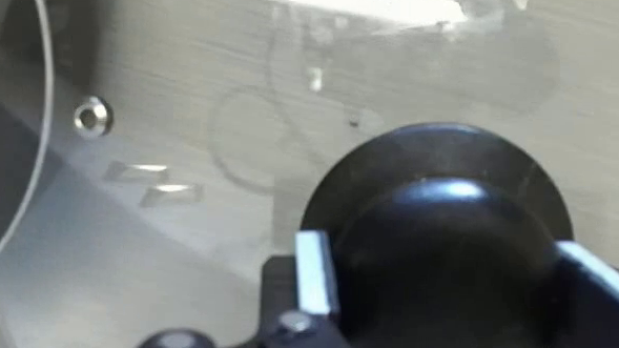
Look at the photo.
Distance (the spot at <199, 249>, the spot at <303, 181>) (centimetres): 6.7
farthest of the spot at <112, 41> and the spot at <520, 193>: spot at <112, 41>
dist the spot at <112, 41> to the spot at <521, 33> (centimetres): 19.1
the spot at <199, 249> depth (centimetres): 40.2
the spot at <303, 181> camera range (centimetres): 38.8
